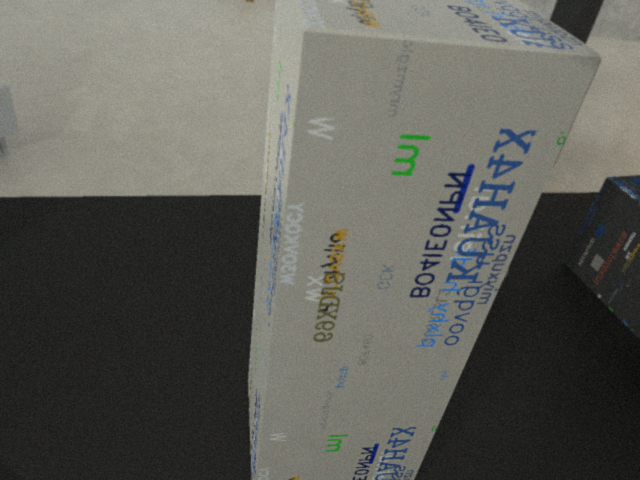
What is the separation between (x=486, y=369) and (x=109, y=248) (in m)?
0.242

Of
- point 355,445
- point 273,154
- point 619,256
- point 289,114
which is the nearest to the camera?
point 289,114

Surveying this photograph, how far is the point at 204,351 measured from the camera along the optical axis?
11.44 inches

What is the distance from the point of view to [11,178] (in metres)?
1.483

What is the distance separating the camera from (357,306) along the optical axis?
156 mm

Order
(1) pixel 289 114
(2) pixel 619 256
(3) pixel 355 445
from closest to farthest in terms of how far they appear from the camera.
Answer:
(1) pixel 289 114 → (3) pixel 355 445 → (2) pixel 619 256

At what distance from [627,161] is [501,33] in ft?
7.470

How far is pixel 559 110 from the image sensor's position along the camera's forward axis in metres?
0.124

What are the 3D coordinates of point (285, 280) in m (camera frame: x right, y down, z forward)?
(-0.009, 0.011, 0.146)

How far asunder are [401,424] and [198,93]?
6.683 ft

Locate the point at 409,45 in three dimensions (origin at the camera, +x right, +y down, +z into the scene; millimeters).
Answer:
(18, -40, 110)

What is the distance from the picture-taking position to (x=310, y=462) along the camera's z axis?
20.5cm

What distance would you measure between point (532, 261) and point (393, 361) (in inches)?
10.08

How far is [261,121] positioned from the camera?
1951 mm

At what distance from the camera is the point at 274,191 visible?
0.158 m

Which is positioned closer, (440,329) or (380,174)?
(380,174)

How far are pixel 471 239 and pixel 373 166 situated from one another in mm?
38

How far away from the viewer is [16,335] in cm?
28.3

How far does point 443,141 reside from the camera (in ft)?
0.411

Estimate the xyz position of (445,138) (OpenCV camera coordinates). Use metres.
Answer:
(0.029, -0.023, 0.125)

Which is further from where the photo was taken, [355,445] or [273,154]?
[355,445]

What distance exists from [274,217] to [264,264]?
0.119ft
